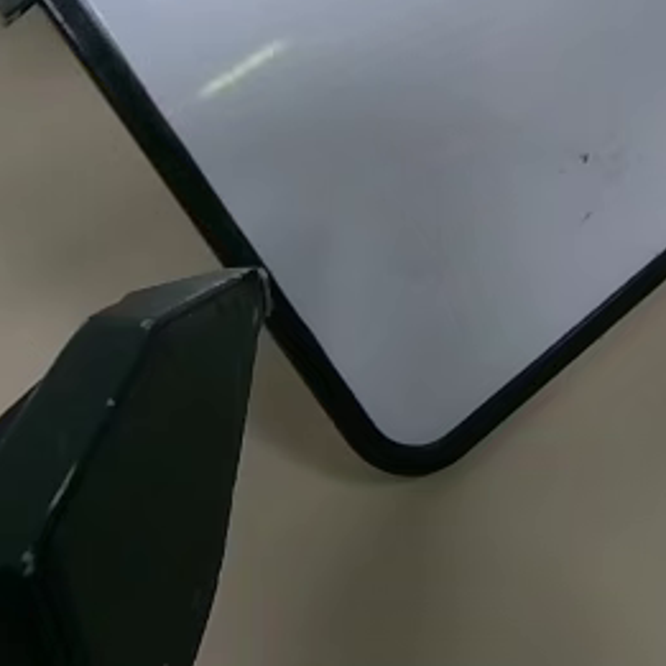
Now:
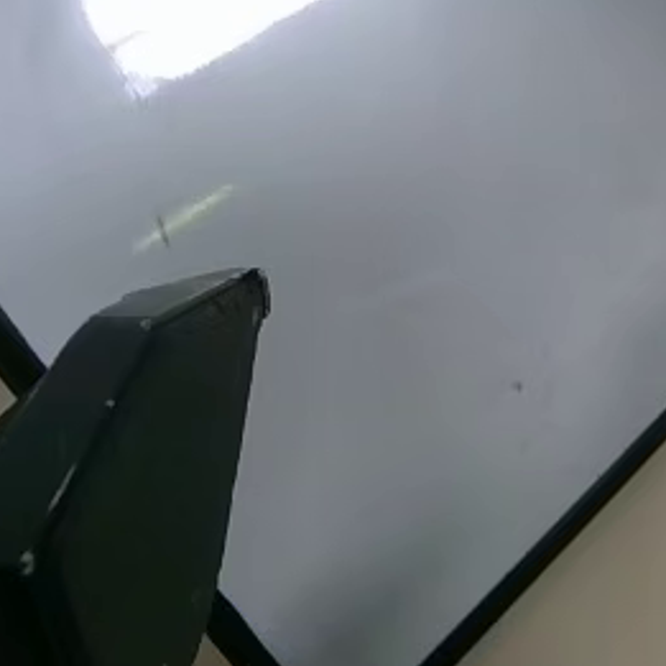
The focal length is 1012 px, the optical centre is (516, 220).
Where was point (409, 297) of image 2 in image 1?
[487, 57]
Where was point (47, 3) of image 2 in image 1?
out of view
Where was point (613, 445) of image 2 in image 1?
out of view
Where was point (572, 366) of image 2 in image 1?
[640, 143]
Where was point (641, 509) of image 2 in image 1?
out of view
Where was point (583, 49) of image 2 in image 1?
out of view
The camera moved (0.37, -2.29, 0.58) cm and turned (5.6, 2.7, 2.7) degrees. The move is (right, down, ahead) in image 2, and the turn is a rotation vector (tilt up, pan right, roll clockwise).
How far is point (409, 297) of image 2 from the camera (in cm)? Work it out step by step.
Same point in image 1: (487, 57)
Lens distortion: small
Corrected for the turn = (487, 57) rotated by (-5.6, -2.7, -2.7) degrees = (434, 160)
Disparity in y = 160 - 297 = -137 px
Pixels from centre = 160 - 220 = -60 px
Depth = (focal length * move down - pixels from centre * move ahead) / disparity = (1012 * (-2.29) - (-60) * 0.58) / (-137) = (-2317.48 - (-34.8)) / (-137) = -2282.68 / (-137) = 16.7 cm
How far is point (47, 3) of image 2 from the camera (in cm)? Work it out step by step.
Same point in image 1: out of view, so can't triangulate
Depth: about 14.1 cm
